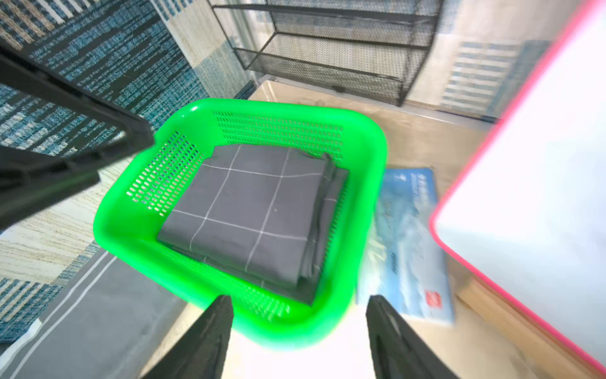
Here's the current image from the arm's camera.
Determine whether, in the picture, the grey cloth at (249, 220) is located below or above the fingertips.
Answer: above
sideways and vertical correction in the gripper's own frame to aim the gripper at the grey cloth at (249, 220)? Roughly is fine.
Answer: 8 cm to the left / 10 cm down
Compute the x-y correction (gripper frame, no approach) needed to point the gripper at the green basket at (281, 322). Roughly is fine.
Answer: 2 cm to the left / 10 cm down
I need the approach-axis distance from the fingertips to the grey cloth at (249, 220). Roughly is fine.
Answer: 21 cm
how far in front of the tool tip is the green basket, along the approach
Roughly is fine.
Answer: 6 cm
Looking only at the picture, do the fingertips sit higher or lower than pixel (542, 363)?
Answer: higher
